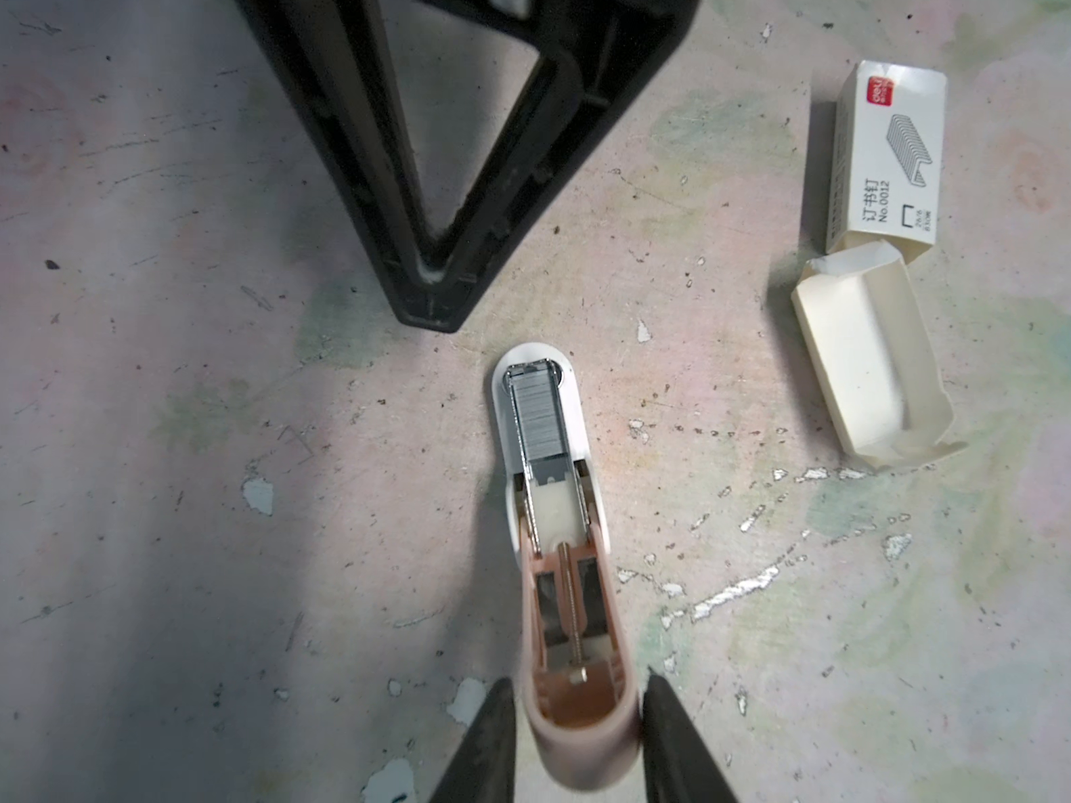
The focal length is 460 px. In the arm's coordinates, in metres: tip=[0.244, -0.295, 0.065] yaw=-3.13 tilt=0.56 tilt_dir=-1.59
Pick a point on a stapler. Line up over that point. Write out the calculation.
Stapler: at (556, 554)
Where the gripper would land: (573, 694)
Offset right in the image: about -0.004 m
Offset up in the image: about 0.022 m
Image right, in the arm's axes = (cos(yaw), sin(yaw)) = (cos(-3.13), sin(-3.13)) = (-1.000, -0.012)
Image up, in the arm's axes = (-sin(yaw), cos(yaw)) = (0.012, -1.000)
Move = offset right * image right + offset up * image up = -0.004 * (-1.000, -0.012) + 0.022 * (0.012, -1.000) = (0.004, -0.022) m
New position = tip + move = (0.244, -0.295) + (0.004, -0.022) = (0.248, -0.317) m
Length of the move = sqrt(0.004^2 + (-0.022)^2) = 0.022 m
Already lined up (within 0.02 m)? 0.022 >= 0.02, so no
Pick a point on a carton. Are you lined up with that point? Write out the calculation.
Carton: at (887, 145)
Where the gripper would land: (573, 694)
Offset right in the image: about 0.103 m
Offset up in the image: about 0.141 m
Image right, in the arm's axes = (cos(yaw), sin(yaw)) = (cos(-3.13), sin(-3.13)) = (-1.000, -0.012)
Image up, in the arm's axes = (-sin(yaw), cos(yaw)) = (0.012, -1.000)
Move = offset right * image right + offset up * image up = 0.103 * (-1.000, -0.012) + 0.141 * (0.012, -1.000) = (-0.101, -0.142) m
New position = tip + move = (0.244, -0.295) + (-0.101, -0.142) = (0.143, -0.437) m
Length of the move = sqrt((-0.101)^2 + (-0.142)^2) = 0.174 m
Lined up (within 0.02 m)? 0.174 >= 0.02, so no
